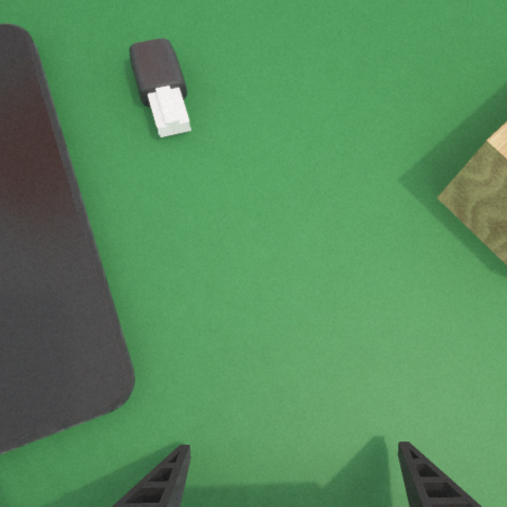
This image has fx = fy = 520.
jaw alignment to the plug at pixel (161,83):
Left: 47 millimetres / up: 108 millimetres.
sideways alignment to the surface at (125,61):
Left: 65 millimetres.
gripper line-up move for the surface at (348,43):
Right: 24 millimetres / up: 124 millimetres.
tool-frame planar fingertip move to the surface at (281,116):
Left: 4 millimetres / up: 95 millimetres.
